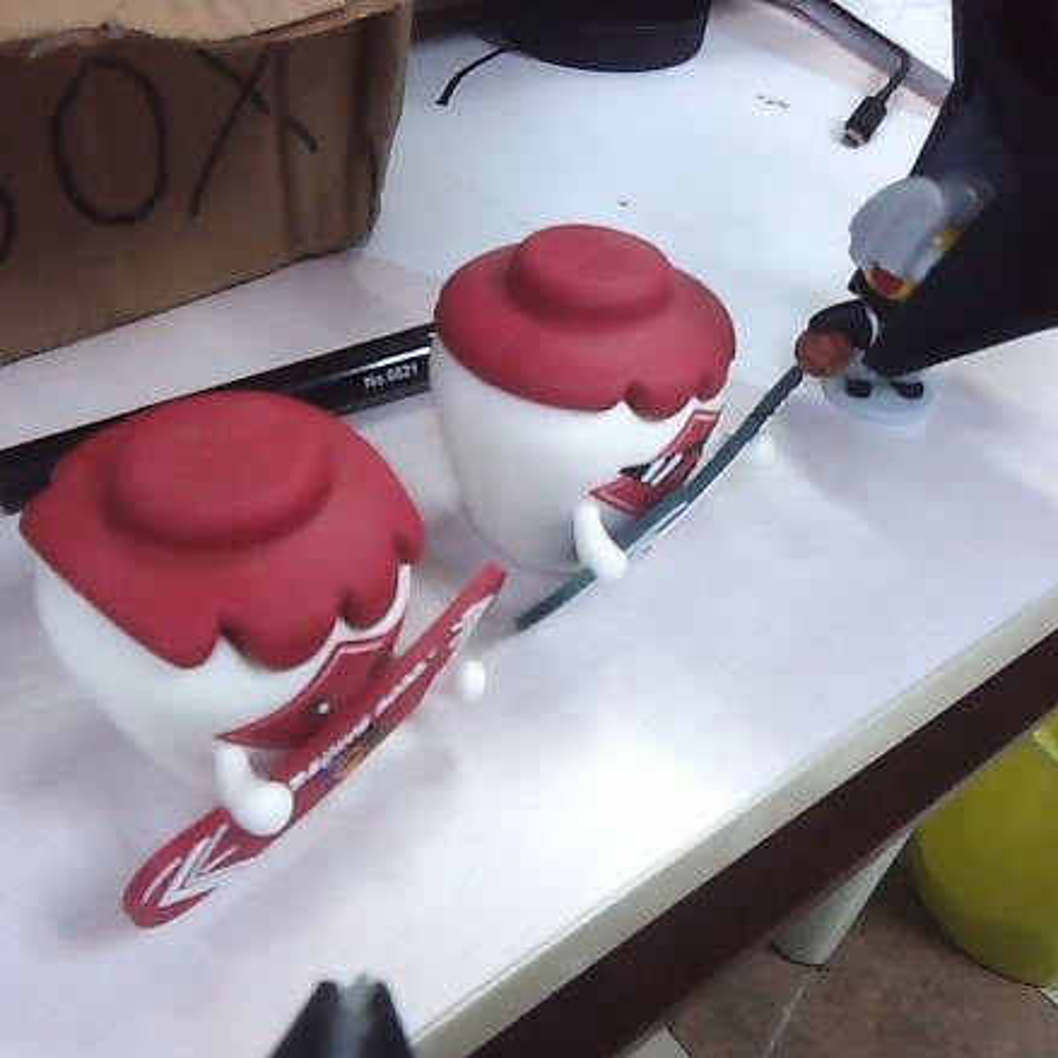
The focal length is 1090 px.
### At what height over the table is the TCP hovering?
The drop is 0.091 m.

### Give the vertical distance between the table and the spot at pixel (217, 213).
It's 0.027 m up.

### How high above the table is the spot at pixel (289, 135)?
Its height is 0.045 m.

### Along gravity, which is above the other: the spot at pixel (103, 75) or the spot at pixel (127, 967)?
It's the spot at pixel (103, 75).

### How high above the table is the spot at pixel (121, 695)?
It's 0.042 m up.

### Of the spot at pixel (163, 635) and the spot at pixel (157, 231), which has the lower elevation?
It's the spot at pixel (157, 231).

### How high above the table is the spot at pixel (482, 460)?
Its height is 0.038 m.

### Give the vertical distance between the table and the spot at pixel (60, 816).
It's 0.000 m up.

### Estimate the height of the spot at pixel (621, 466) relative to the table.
It's 0.045 m up.

